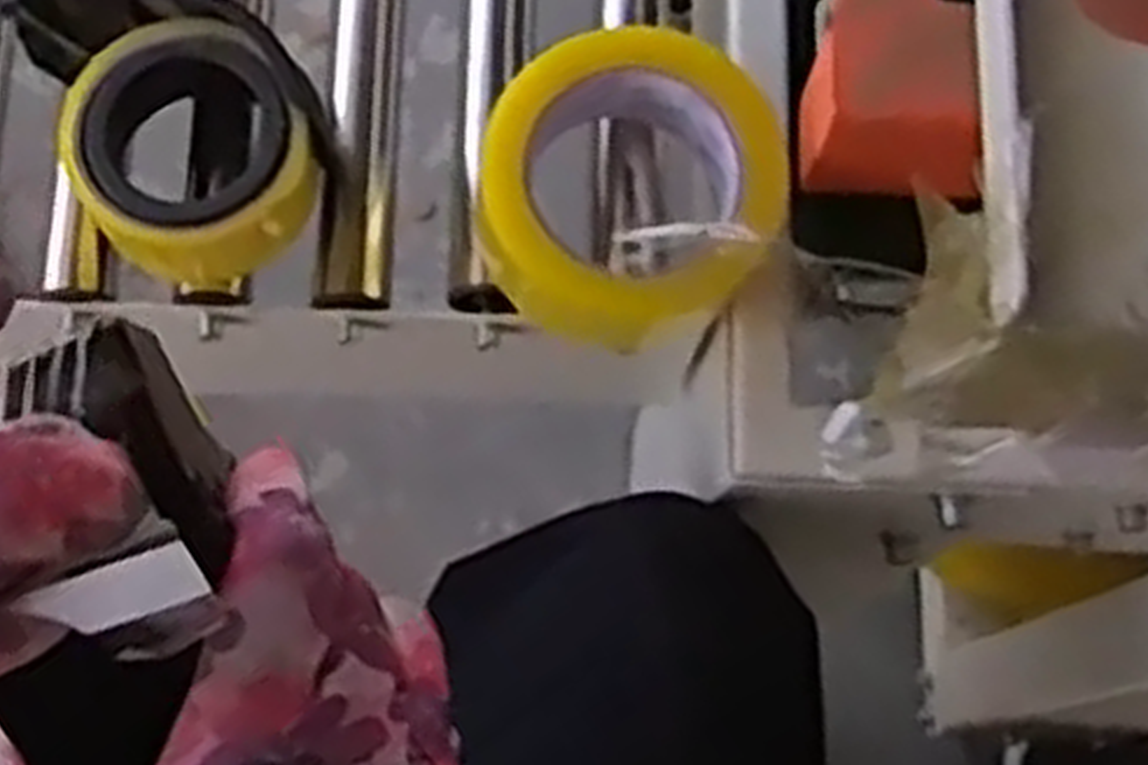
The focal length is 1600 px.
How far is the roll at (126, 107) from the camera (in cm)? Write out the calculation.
Opposite edges: (192, 18), (192, 295)
Actual size ≈ 10.6 cm
Size in pixels = 295 − 18 = 277 px
Depth = focal length × actual size / size in pixels = 1600 × 10.6 / 277 = 61.2 cm
